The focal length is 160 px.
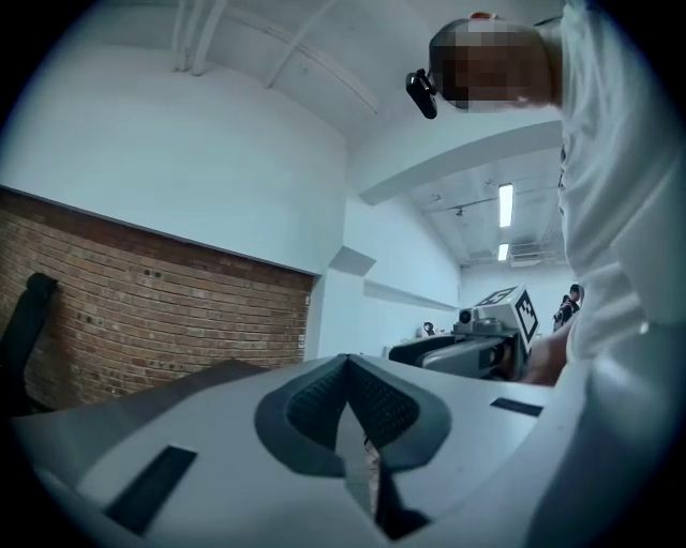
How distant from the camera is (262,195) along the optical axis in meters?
0.953

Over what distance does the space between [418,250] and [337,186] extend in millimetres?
1722

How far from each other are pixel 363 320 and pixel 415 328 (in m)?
1.292

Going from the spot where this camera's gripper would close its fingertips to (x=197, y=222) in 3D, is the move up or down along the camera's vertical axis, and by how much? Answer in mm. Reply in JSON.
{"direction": "up", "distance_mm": 346}

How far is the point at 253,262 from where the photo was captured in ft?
3.375

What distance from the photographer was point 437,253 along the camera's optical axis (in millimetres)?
3125

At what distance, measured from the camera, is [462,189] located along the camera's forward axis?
7.005ft

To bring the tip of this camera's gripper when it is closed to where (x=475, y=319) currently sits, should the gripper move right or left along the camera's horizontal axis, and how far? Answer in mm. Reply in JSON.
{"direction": "right", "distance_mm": 165}

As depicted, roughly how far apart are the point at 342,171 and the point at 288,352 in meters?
1.725

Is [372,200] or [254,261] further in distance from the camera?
[372,200]

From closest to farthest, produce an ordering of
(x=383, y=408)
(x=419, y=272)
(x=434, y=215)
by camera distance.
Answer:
(x=383, y=408), (x=419, y=272), (x=434, y=215)

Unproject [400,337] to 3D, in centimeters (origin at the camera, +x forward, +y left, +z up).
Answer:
(216.1, -82.2, -90.4)

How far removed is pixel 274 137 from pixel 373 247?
1231 mm

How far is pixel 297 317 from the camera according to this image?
1213 mm

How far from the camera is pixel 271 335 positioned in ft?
3.493

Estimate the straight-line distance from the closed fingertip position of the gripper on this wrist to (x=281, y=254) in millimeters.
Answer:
1026

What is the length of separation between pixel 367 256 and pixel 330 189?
692mm

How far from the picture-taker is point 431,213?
2734 mm

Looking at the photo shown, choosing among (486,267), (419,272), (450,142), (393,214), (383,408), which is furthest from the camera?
(486,267)

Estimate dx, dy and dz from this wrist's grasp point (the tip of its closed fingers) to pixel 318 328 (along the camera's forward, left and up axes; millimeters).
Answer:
(1022, 181, -334)

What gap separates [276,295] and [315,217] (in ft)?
2.197

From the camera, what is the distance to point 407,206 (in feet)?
7.966

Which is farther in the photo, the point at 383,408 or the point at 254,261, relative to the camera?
the point at 254,261

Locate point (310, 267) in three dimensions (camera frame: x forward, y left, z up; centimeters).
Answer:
(116.8, 23.8, 5.6)

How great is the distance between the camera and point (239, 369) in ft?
2.430

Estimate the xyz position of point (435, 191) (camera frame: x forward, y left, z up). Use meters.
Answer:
(2.244, -1.503, 1.361)

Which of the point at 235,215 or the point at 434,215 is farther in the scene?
the point at 434,215
